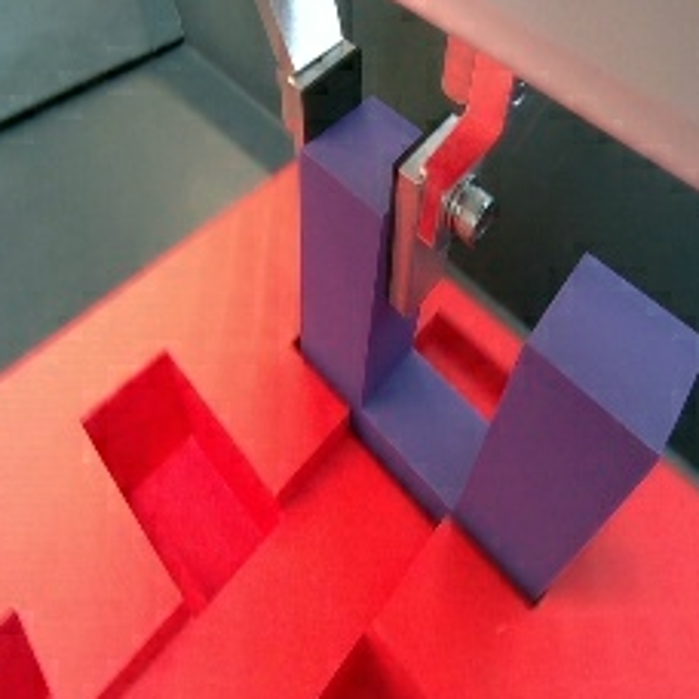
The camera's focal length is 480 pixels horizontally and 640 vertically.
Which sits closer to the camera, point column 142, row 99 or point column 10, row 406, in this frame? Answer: Point column 10, row 406
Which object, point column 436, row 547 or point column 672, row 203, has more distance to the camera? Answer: Point column 672, row 203
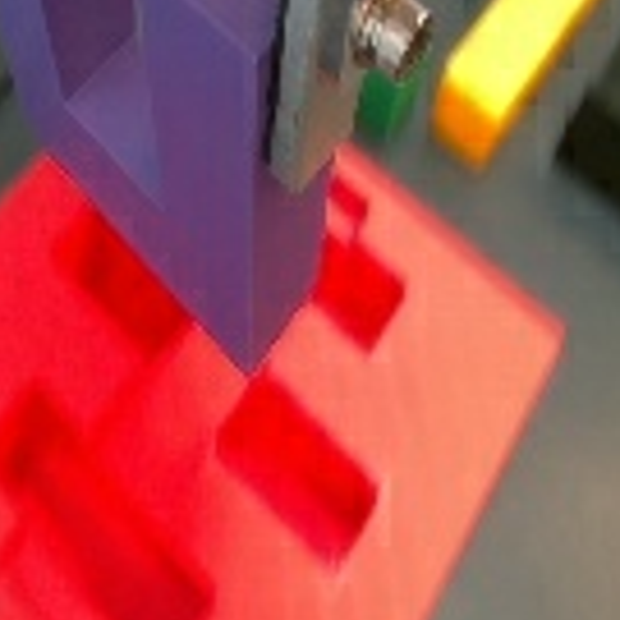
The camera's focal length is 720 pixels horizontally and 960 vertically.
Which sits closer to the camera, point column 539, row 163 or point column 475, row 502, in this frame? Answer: Point column 475, row 502
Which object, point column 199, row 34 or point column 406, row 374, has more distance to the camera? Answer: Point column 406, row 374
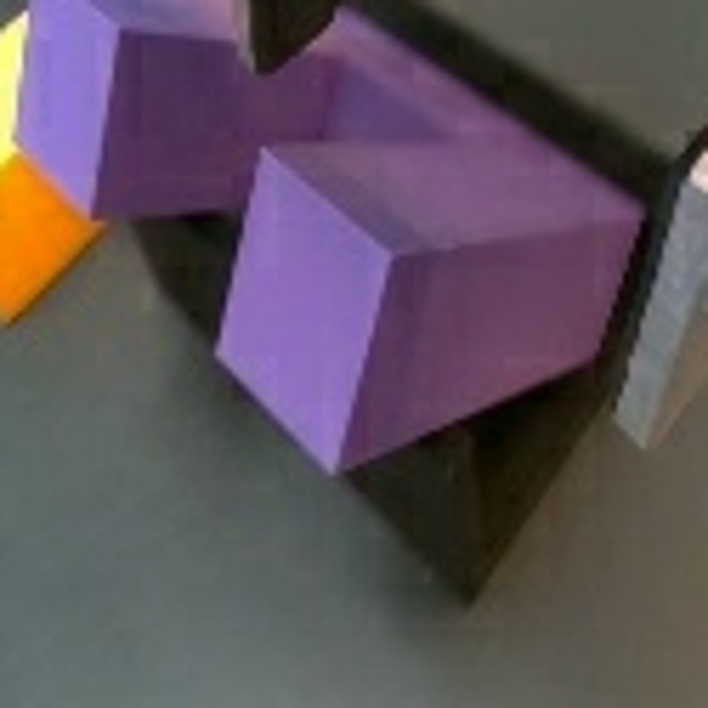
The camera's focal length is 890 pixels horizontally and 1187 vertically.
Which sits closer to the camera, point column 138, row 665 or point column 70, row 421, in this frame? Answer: Point column 138, row 665
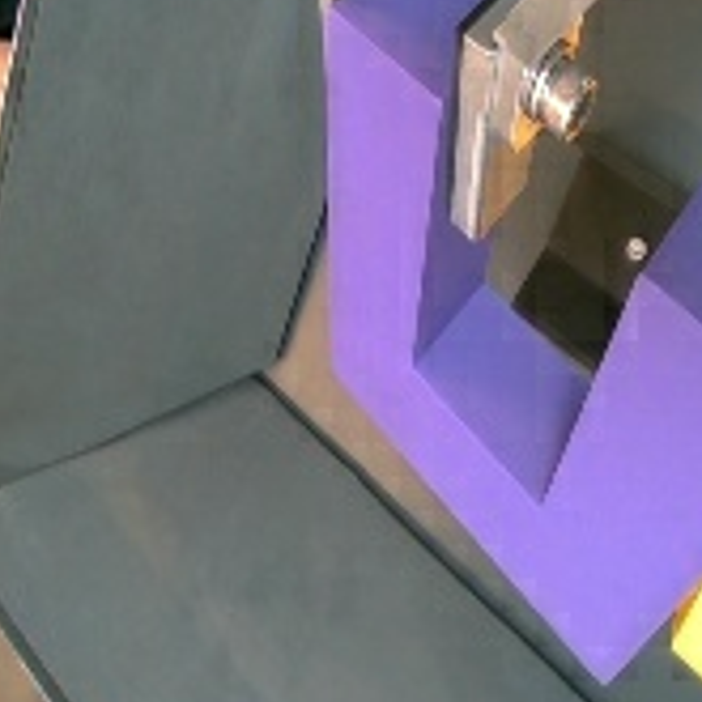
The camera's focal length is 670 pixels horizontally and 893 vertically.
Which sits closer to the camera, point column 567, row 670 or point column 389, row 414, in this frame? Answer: Point column 389, row 414
